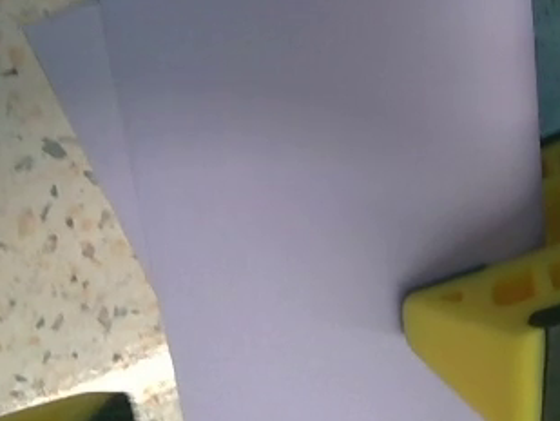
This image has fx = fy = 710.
how much further back is the spot at (550, 115) compared to the spot at (546, 253)
Tell me briefly.
Answer: 72 mm farther.
Along the viewing direction, how far away is the spot at (524, 149)? Tell me briefly.
Answer: About 155 mm.
Give the depth of the spot at (223, 195) relative to the camera. Tell me briefly.
Answer: About 153 mm from the camera.
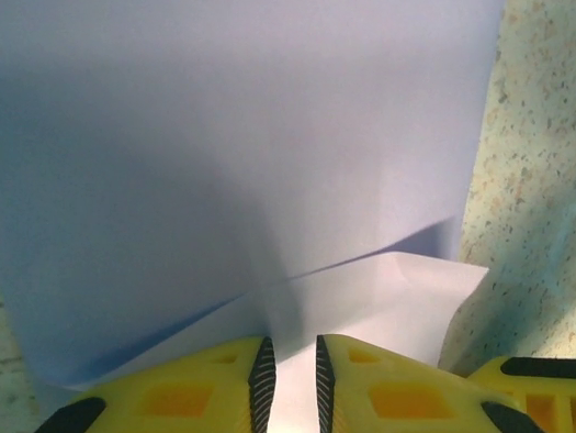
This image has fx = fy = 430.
Along the viewing direction, how far away is the spot at (66, 157)? Tell me briefly.
Answer: About 61 mm.
Give the depth of the spot at (102, 365) relative to the camera. Tell me briefly.
Answer: About 75 mm from the camera.
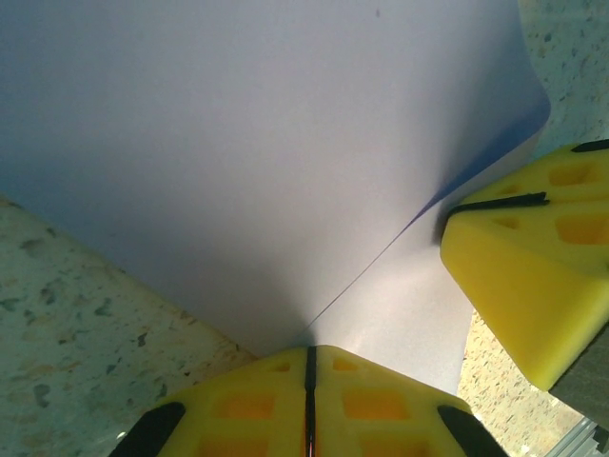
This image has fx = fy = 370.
Along the viewing direction, how far away is the spot at (571, 29)? Tell me briefly.
Answer: About 98 mm.
Give the depth of the spot at (331, 104) relative to the camera. Tell me briefly.
Answer: About 69 mm from the camera.
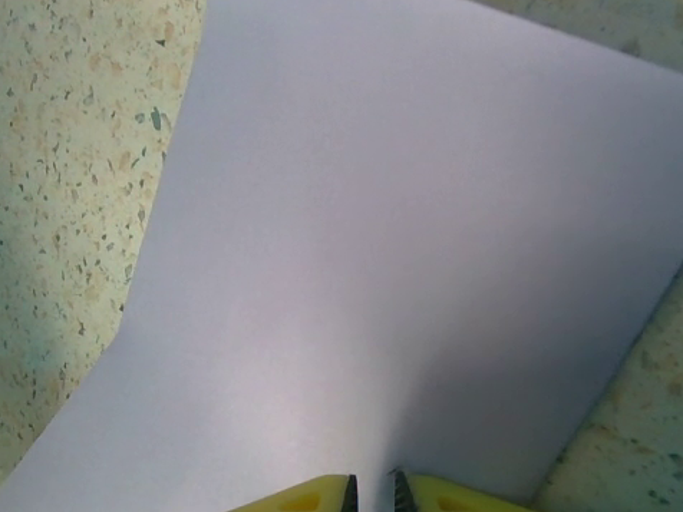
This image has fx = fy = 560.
Along the viewing direction, how far away is the spot at (330, 29)? Tell me briefly.
Answer: About 98 mm.
Give the depth of the spot at (246, 373) relative to the camera. Tell me briefly.
Answer: About 113 mm from the camera.
